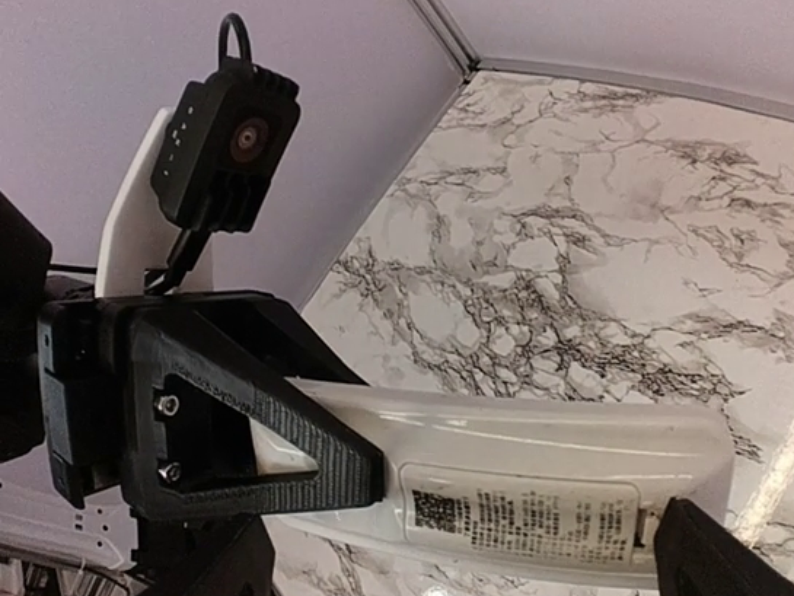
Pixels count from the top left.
Input: How far is the remote seen at (x=539, y=445) in front of your fingers, counting only the direction they point?
Output: 0.018m
Input: To point the jaws dead-on at the remote seen at (x=539, y=445), how much should they move horizontally and vertically in the end effector's frame?
Output: right 0.016m, then up 0.009m
